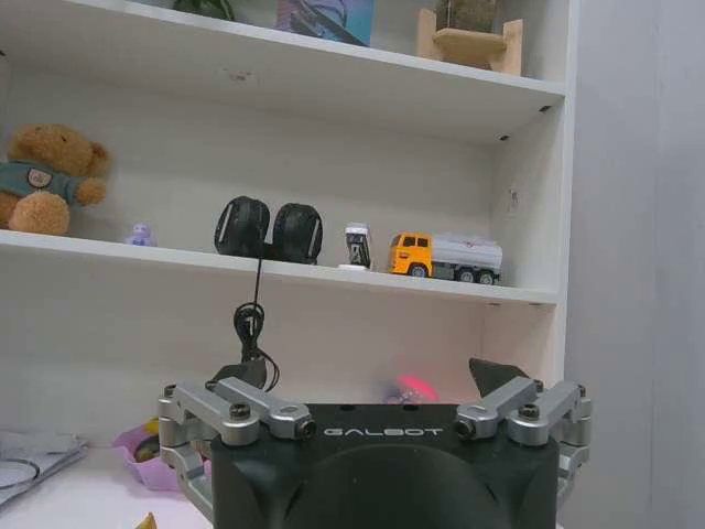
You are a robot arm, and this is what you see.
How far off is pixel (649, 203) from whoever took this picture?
I'd estimate 39.4 in.
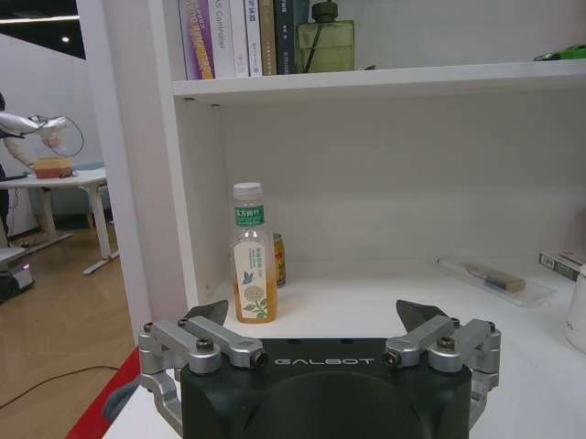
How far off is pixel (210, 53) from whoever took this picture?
I'd estimate 20.4 in.
